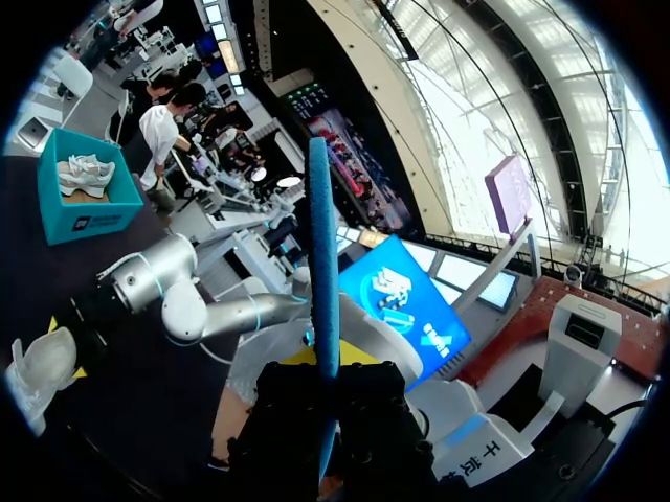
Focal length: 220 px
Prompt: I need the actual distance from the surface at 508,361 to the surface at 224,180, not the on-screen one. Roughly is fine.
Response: The surface at 508,361 and the surface at 224,180 are 4.20 metres apart.

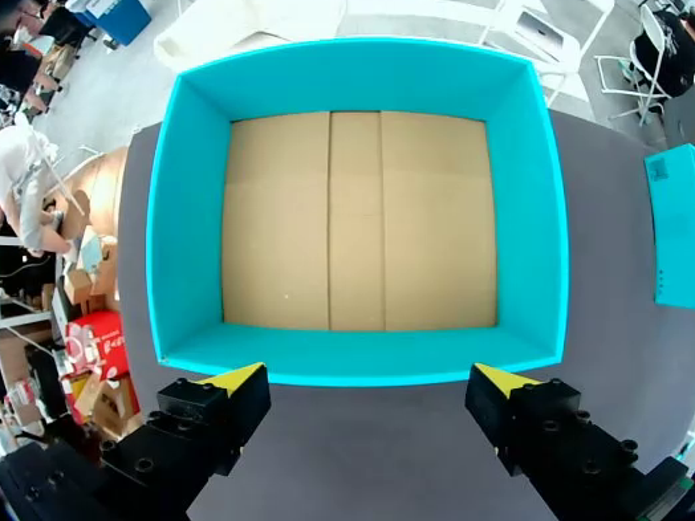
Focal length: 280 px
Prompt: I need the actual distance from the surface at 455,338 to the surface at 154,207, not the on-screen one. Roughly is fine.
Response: The surface at 455,338 and the surface at 154,207 are 0.33 metres apart.

